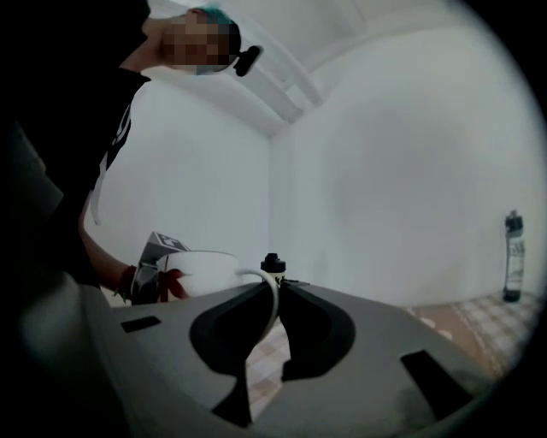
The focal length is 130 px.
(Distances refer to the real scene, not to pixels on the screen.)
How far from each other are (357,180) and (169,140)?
2.967 ft

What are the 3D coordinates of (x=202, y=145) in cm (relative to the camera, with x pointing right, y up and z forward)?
(-39.0, 38.3, 59.4)

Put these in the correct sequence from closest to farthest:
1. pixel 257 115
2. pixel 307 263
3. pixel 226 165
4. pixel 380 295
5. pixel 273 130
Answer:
pixel 380 295
pixel 307 263
pixel 226 165
pixel 257 115
pixel 273 130

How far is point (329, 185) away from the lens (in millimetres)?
583

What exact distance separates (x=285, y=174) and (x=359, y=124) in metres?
0.509

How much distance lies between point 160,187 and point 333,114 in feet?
3.216

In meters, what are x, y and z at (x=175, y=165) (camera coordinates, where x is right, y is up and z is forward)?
(-0.463, 0.240, 0.496)

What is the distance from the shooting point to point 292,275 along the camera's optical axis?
25.41 inches

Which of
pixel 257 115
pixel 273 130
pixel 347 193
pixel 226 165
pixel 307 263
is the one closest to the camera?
pixel 347 193

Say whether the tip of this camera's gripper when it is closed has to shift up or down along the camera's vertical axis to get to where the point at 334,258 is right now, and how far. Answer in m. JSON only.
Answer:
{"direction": "down", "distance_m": 0.131}

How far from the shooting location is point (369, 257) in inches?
16.48

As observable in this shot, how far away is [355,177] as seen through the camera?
50.1cm

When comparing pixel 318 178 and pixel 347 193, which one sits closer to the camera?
pixel 347 193

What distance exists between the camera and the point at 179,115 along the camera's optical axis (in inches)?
19.99

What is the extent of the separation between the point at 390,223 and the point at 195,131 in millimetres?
1020

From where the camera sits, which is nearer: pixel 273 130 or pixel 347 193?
pixel 347 193

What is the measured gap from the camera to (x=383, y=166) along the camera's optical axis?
1.376 feet

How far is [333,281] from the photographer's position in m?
0.496

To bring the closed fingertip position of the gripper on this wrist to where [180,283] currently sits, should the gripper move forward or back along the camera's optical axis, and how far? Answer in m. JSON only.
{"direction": "back", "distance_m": 0.024}

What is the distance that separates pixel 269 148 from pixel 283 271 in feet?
2.978

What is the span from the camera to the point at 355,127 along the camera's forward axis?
508 mm

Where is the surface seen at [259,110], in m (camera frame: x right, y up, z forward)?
(-0.104, 0.746, 0.757)

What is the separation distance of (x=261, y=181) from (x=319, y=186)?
0.394 metres

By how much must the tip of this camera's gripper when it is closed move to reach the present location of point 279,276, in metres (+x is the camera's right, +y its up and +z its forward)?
(0.025, -0.141, 0.285)

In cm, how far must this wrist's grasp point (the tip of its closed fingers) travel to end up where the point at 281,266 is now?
31.8

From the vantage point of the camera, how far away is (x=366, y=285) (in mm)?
403

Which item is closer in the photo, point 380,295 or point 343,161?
point 380,295
